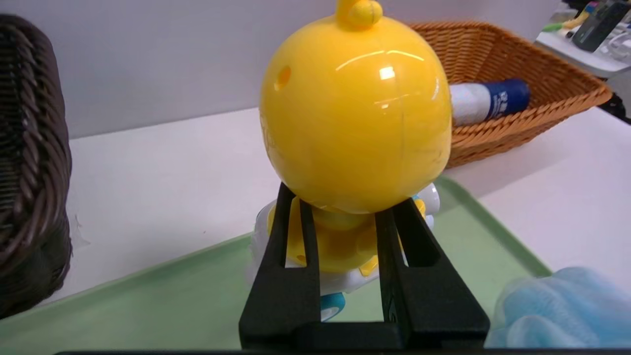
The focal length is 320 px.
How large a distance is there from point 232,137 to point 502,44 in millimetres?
378

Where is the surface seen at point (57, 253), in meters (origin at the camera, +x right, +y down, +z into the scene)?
(-0.144, 0.041, 0.176)

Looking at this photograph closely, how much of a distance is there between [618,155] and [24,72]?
0.610 m

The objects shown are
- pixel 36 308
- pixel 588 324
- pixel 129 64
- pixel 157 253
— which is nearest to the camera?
pixel 588 324

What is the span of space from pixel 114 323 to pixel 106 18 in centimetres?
22.0

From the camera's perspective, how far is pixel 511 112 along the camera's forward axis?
36.7 cm

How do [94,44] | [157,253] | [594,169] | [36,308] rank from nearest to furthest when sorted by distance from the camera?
[36,308]
[157,253]
[94,44]
[594,169]

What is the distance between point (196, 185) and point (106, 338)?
0.128 metres

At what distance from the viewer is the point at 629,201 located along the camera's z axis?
0.348 meters

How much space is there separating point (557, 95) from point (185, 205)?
0.430 m

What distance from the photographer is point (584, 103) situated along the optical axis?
0.314 meters

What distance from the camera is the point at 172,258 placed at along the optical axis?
22.6cm

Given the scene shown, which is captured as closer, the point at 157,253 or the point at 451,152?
the point at 157,253

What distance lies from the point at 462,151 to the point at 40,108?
0.316m

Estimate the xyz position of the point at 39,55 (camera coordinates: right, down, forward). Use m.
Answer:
(-0.168, -0.075, 0.191)

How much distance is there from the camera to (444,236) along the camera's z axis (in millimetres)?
273

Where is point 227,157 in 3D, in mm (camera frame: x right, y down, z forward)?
(-84, -21, 306)

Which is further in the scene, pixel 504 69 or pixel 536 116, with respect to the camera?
pixel 504 69

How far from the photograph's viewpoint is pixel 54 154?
14.3cm

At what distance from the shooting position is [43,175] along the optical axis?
0.134 metres

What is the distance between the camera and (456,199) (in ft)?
1.000

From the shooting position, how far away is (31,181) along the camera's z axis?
13.1 centimetres

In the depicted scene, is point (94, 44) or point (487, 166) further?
point (487, 166)
